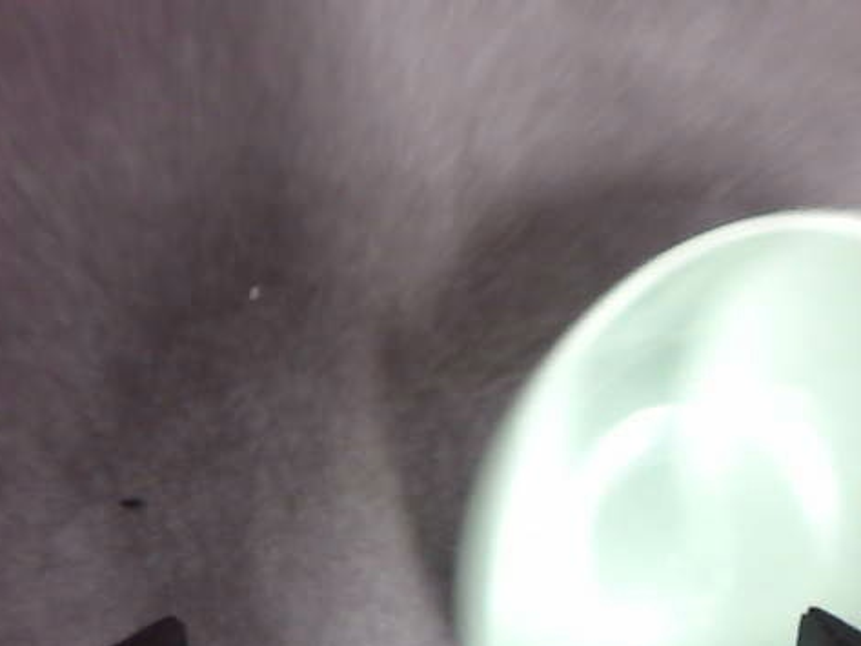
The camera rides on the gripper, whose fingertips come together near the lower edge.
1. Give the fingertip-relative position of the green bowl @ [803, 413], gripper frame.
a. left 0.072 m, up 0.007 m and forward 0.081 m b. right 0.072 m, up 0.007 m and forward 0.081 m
b
